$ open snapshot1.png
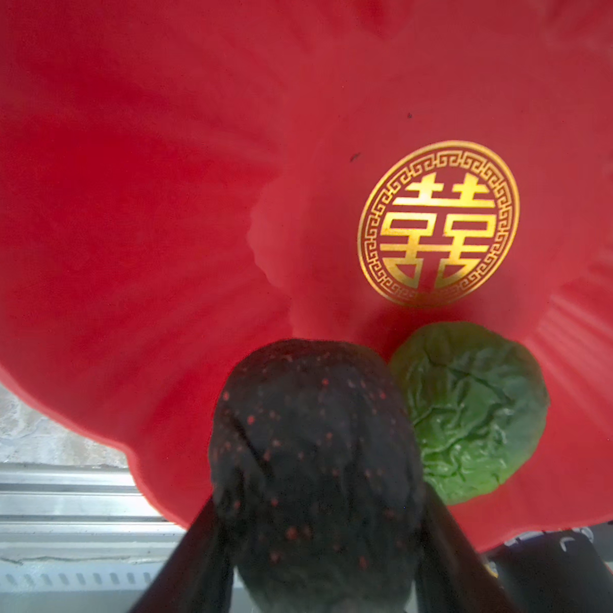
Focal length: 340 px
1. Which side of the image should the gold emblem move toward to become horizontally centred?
left
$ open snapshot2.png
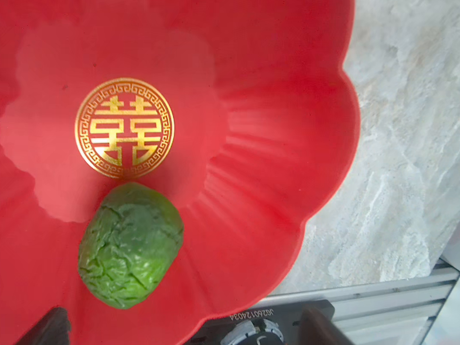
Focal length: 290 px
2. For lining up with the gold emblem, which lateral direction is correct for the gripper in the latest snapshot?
left
